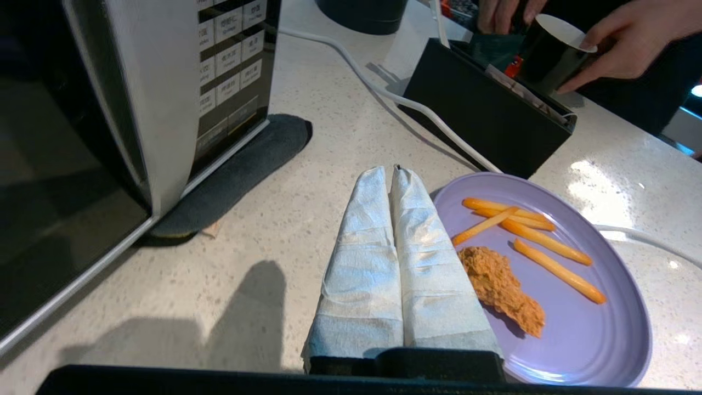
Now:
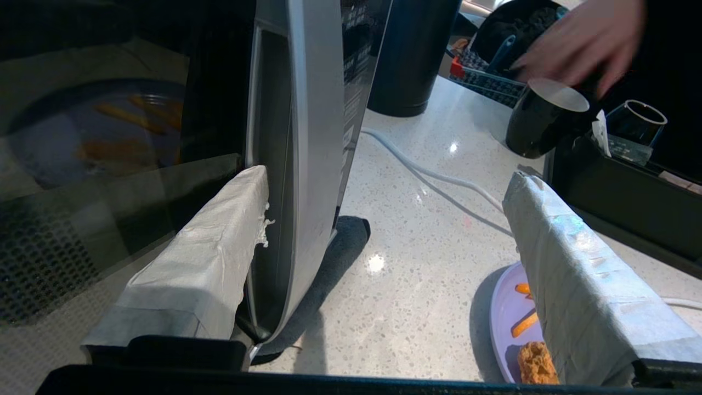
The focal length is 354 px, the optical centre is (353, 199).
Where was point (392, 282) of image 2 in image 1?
[328, 184]
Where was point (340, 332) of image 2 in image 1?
[262, 224]
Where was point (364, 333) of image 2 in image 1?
[288, 228]
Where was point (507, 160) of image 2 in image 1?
hidden
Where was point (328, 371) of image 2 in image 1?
[239, 258]
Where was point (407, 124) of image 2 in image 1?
[374, 42]
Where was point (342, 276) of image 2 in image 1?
[273, 172]
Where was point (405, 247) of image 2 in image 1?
[349, 154]
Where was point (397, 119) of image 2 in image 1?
[364, 35]
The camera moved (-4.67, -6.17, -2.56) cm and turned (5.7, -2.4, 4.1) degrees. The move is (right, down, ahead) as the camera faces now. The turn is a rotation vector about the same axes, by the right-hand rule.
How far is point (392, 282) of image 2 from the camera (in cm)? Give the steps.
Match in image 1: (328, 184)
Lens distortion: small
Corrected for the turn = (328, 184) rotated by (-5.7, 2.4, -4.1) degrees = (343, 221)
Parallax in y = 221 - 282 = -61 px
Pixels from centre = 221 - 199 = 22 px
Depth = (focal length * move down - pixels from centre * move ahead) / parallax = (354 * (-6.17) - 22 * (-2.56)) / (-61) = (-2184.18 - (-56.32)) / (-61) = -2127.86 / (-61) = 34.9 cm
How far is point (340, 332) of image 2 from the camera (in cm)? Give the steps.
Match in image 1: (262, 224)
Lens distortion: small
Corrected for the turn = (262, 224) rotated by (-5.7, 2.4, -4.1) degrees = (280, 265)
Parallax in y = 265 - 332 = -67 px
Pixels from centre = 265 - 199 = 66 px
Depth = (focal length * move down - pixels from centre * move ahead) / parallax = (354 * (-6.17) - 66 * (-2.56)) / (-67) = (-2184.18 - (-168.96)) / (-67) = -2015.22 / (-67) = 30.1 cm
